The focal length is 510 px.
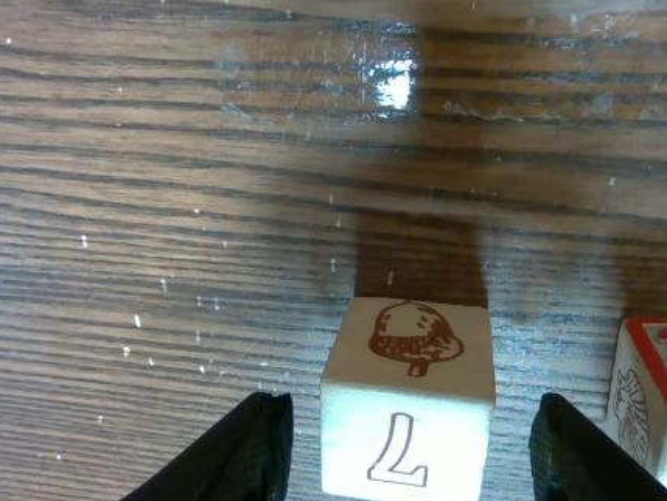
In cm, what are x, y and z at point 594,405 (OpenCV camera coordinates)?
(6.0, 3.6, 11.1)

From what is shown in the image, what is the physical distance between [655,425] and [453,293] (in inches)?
1.77

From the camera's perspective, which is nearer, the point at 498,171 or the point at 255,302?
the point at 498,171

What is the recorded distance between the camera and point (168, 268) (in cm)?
12.2

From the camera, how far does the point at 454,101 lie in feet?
0.30

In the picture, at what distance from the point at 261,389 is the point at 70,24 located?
0.09 meters

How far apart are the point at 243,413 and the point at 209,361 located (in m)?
0.05

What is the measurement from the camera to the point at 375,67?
0.09m

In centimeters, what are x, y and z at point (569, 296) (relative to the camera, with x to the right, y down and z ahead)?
(5.0, 1.0, 10.2)

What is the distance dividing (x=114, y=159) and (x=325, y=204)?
1.82 inches

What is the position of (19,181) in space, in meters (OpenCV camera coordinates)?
(-0.069, -0.015, 0.121)

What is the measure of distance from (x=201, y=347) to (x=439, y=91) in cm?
8.4

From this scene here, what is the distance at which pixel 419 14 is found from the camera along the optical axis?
87 millimetres

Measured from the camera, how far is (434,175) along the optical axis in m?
0.10

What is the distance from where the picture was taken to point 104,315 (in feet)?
0.43

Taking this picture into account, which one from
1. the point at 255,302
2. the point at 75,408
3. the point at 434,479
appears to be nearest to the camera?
the point at 434,479

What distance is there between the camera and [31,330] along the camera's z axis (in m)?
0.14

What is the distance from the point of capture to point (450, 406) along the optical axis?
8.4 centimetres

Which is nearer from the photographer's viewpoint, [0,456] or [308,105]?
[308,105]

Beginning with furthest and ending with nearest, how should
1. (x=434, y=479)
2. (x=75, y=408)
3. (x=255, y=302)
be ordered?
(x=75, y=408), (x=255, y=302), (x=434, y=479)

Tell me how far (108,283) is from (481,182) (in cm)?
9.1

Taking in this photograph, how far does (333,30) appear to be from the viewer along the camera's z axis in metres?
0.09

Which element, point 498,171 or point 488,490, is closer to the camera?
point 498,171
